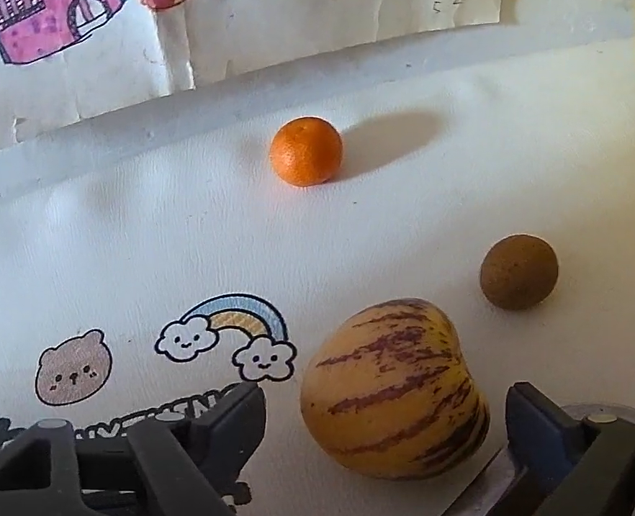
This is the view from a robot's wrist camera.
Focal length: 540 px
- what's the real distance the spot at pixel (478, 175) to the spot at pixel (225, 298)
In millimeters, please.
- The estimated distance from the spot at pixel (225, 298) to the spot at pixel (478, 175) is 124 millimeters.
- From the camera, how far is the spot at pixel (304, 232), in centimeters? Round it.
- The camera is separated from the spot at pixel (304, 232) by 23 centimeters.
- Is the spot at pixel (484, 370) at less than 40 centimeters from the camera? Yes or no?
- yes
